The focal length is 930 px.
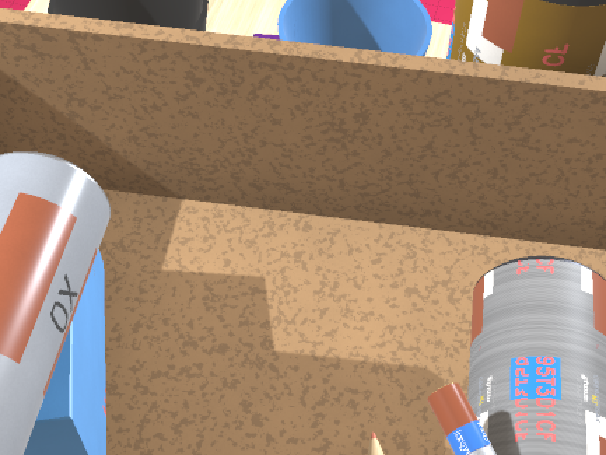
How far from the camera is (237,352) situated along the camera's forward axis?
465 millimetres

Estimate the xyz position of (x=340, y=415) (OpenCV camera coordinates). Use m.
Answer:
(0.018, 0.089, 0.444)

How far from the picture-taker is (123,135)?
1.596ft

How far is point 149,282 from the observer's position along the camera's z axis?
49.0 cm

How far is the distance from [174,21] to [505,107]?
8.67 inches

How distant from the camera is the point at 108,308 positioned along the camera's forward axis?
0.480 m

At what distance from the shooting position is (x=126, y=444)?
1.432ft

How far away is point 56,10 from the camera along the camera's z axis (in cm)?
50.9

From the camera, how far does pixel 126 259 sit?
1.635ft

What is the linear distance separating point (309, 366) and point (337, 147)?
11.0 centimetres

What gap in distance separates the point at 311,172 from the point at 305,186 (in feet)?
0.041

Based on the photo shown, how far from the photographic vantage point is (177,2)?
0.541 meters

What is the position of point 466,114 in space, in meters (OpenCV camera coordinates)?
(0.077, -0.053, 0.435)

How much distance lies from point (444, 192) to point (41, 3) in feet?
1.025

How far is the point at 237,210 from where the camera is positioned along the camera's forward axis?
0.518 metres

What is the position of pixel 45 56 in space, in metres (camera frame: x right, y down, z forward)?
(-0.122, -0.081, 0.449)
